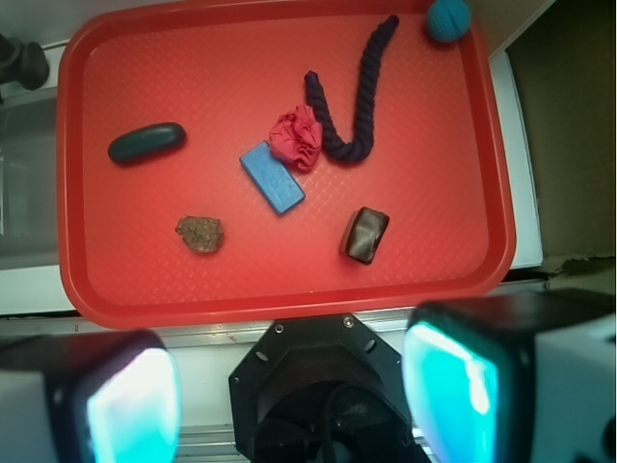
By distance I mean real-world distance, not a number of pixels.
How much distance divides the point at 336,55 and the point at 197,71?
126 mm

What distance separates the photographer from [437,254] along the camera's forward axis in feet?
0.890

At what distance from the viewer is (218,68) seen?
28.0cm

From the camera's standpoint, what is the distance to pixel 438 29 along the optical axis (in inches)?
10.20

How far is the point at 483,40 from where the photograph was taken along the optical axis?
0.266 metres

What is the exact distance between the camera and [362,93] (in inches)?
10.47

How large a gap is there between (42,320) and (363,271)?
30.4 cm

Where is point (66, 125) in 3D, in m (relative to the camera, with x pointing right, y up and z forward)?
(-0.201, 0.098, 0.267)

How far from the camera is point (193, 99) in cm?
27.9

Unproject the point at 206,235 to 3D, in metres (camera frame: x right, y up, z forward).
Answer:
(-0.067, 0.000, 0.246)

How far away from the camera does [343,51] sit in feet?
0.916

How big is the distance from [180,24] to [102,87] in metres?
0.092

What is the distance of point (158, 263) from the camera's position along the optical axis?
0.895ft

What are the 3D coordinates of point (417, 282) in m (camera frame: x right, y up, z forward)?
(0.107, -0.039, 0.270)

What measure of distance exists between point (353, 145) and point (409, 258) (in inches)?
4.21

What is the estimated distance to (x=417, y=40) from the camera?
28.0cm

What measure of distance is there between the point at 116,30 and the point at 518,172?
1.297 feet

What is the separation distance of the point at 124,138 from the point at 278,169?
0.437 ft
